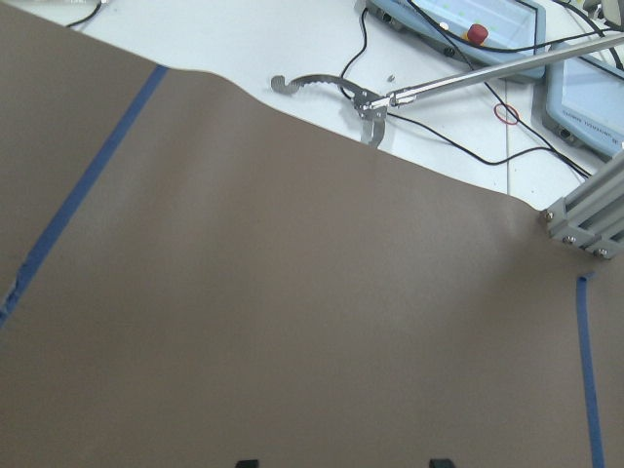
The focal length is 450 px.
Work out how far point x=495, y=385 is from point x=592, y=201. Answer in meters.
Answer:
0.172 m
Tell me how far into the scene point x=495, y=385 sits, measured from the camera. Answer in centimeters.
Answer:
32.0 cm
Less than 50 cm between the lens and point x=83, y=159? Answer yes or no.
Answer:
yes
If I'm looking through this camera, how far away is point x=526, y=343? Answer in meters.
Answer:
0.346 m
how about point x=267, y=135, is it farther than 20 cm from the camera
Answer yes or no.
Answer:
yes
